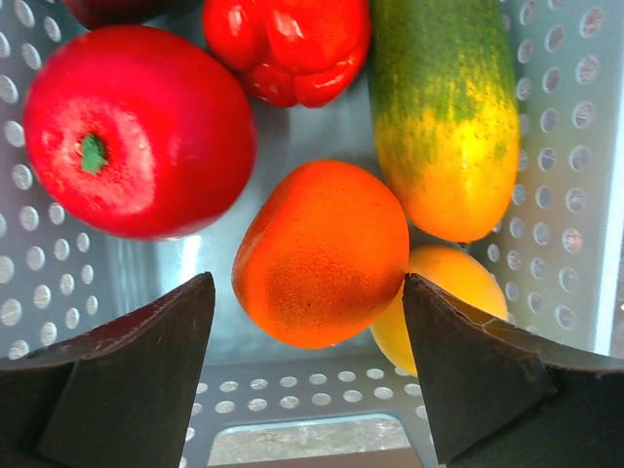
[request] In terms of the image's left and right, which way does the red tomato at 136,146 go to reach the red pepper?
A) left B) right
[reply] B
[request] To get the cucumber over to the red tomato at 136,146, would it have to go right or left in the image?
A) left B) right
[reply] A
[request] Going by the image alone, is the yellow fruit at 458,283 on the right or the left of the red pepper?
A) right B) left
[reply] A
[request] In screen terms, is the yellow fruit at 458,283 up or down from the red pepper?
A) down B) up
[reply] A
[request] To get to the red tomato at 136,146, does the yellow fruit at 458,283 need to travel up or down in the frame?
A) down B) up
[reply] B
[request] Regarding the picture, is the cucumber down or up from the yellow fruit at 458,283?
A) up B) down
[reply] A
